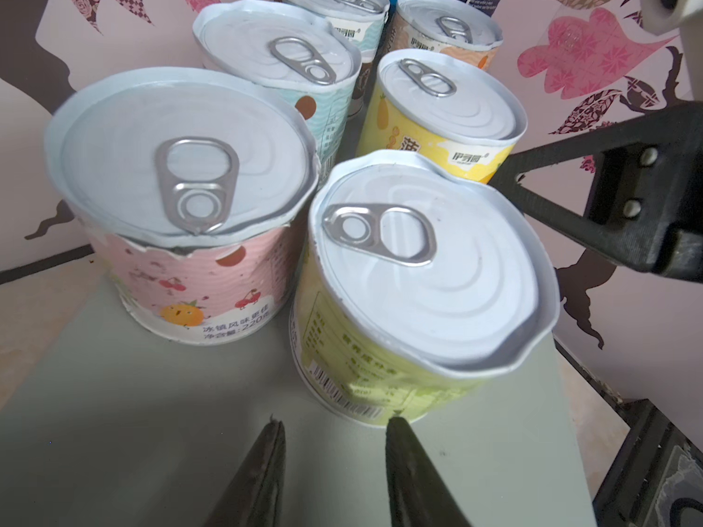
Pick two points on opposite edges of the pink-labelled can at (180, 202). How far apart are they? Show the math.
Actual span ≈ 7.3 cm
Edge pixels: (96, 252), (307, 129)
Apparent span = sqrt((307 - 96)^2 + (252 - 129)^2) = 244 px
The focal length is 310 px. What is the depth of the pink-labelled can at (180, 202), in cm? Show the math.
Depth = focal length * actual span / apparent span = 310 * 7.3 / 244 = 9.3 cm
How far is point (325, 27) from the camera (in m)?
0.161
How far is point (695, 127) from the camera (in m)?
0.127
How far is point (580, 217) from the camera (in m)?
0.154
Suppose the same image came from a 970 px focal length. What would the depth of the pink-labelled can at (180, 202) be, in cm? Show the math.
Depth = focal length * actual span / apparent span = 970 * 7.3 / 244 = 29.0 cm
